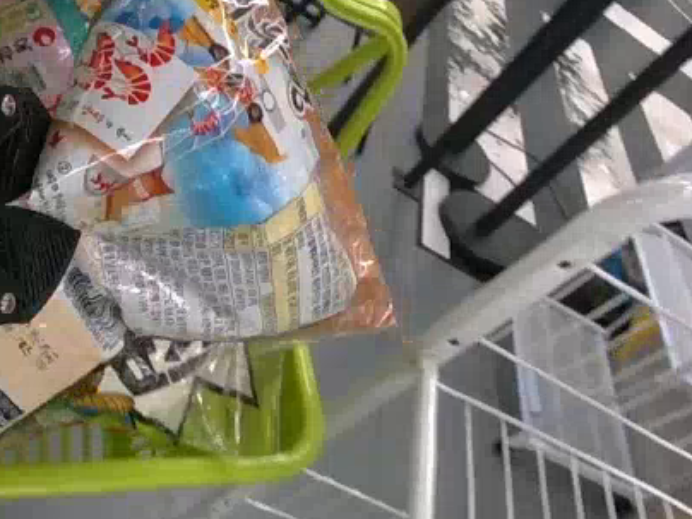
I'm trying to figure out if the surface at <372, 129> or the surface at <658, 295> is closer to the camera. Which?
surface at <658, 295>

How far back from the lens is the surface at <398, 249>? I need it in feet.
6.6

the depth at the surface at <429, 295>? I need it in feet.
6.5

